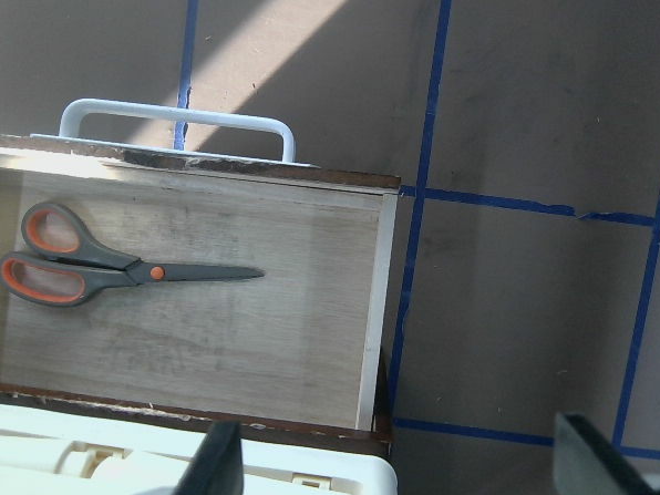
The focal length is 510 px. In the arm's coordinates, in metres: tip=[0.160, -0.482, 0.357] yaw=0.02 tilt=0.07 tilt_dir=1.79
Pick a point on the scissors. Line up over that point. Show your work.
Scissors: at (80, 267)
Going straight down, the gripper lands at: (380, 311)
Gap right in the image ≈ -0.224 m
Gap up in the image ≈ 0.035 m
Image right, in the arm's axes = (cos(yaw), sin(yaw)) = (cos(0.02), sin(0.02)) = (1.000, 0.020)
Image up, in the arm's axes = (-sin(yaw), cos(yaw)) = (-0.020, 1.000)
Move = gap right × image right + gap up × image up = -0.224 × (1.000, 0.020) + 0.035 × (-0.020, 1.000) = (-0.225, 0.031) m
Goal = tip + move = (0.160, -0.482) + (-0.225, 0.031) = (-0.065, -0.451) m
Length of the move = √((-0.225)² + 0.031²) = 0.227 m
Lined up before the move (within 0.02 m)? 0.227 ≥ 0.02, so no
